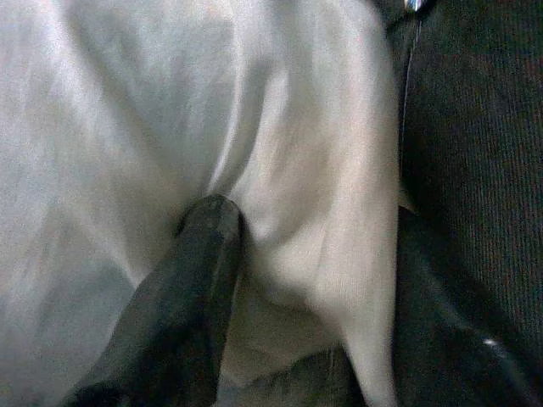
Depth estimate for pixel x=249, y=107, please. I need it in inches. Approximately 3.3 inches.
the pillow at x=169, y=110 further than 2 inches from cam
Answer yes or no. yes
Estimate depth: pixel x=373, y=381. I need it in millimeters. Maybe 70 millimeters.
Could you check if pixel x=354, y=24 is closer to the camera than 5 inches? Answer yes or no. yes
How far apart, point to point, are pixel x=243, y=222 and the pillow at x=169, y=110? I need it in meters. About 0.034 meters.
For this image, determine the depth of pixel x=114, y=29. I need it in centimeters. 8.1 centimeters.
